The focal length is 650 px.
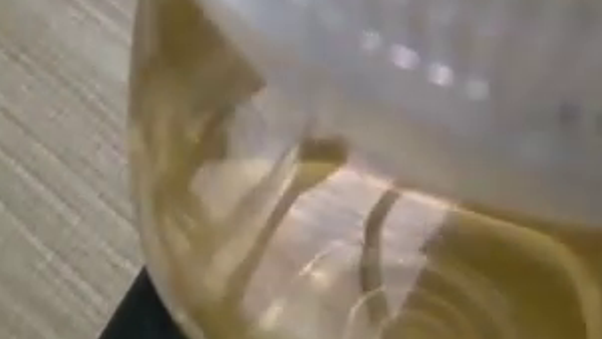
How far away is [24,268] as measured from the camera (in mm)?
220

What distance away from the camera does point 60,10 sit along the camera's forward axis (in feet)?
0.789

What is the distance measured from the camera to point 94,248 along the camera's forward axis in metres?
0.217

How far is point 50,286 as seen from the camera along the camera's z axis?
0.713 ft

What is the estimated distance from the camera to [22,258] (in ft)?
0.726

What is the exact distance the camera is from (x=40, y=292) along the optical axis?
21.8 centimetres

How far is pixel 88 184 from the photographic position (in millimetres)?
223

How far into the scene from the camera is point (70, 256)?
0.716ft

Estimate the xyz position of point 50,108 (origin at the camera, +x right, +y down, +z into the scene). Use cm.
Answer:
(-8.3, -2.1, 23.2)
